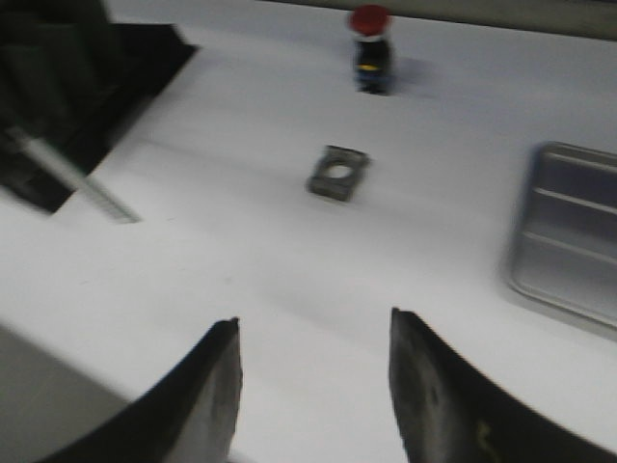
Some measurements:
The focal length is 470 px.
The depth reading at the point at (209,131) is 19.2 inches.
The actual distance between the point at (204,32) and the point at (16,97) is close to 8.8 inches.
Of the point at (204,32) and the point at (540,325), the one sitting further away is the point at (204,32).
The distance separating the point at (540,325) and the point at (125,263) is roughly 12.8 inches.
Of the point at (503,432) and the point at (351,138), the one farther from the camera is the point at (351,138).
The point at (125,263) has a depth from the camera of 16.1 inches.
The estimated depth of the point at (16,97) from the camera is 20.5 inches.
